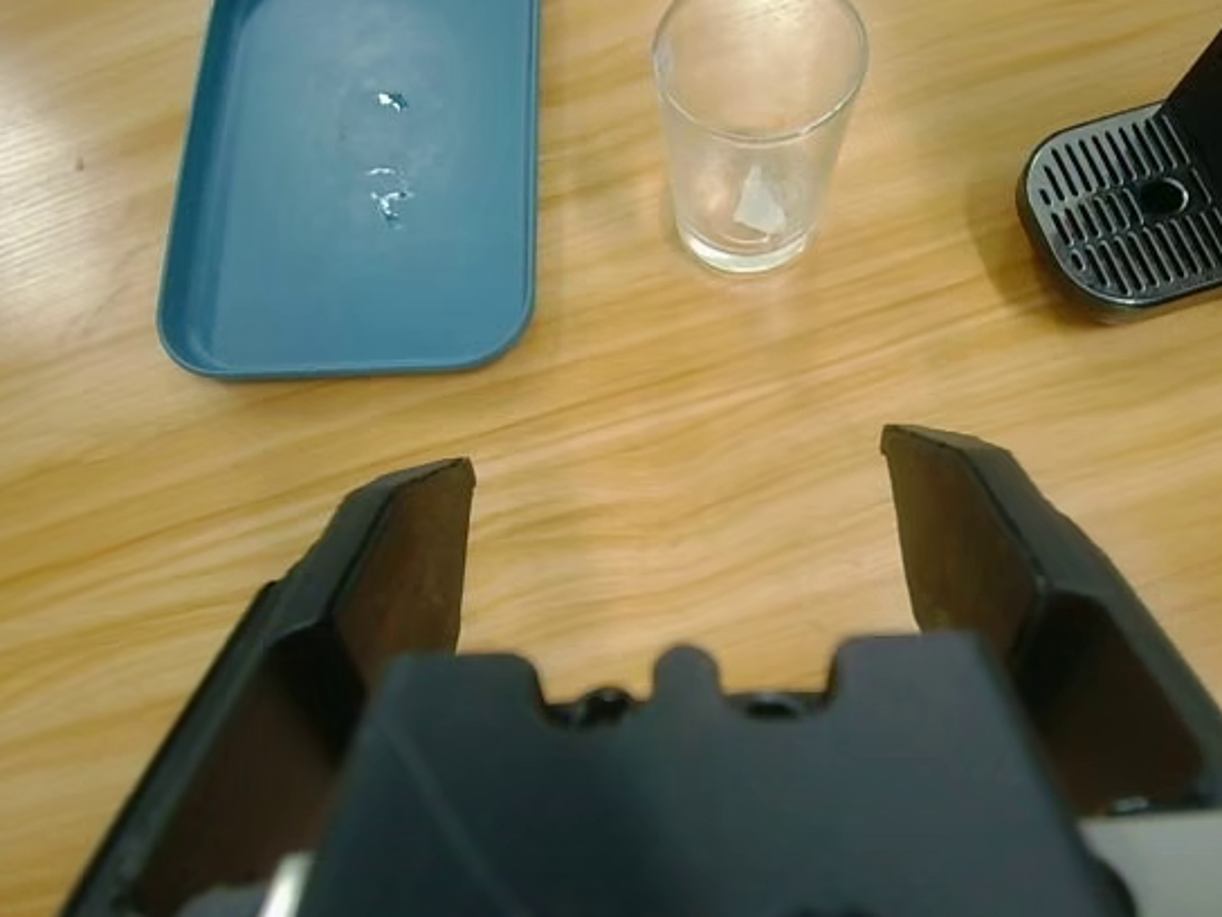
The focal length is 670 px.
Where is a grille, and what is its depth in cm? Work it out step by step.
Pixel: (1119, 196)
Endpoints: (1081, 127), (1173, 294)
Apparent span = sqrt((1173 - 1081)^2 + (294 - 127)^2) = 191 px
Physical span ≈ 8.0 cm
Depth = focal length * physical span / apparent span = 670 * 8.0 / 191 = 28.1 cm
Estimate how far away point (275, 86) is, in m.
0.329
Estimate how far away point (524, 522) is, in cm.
28.0
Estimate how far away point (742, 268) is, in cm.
29.4
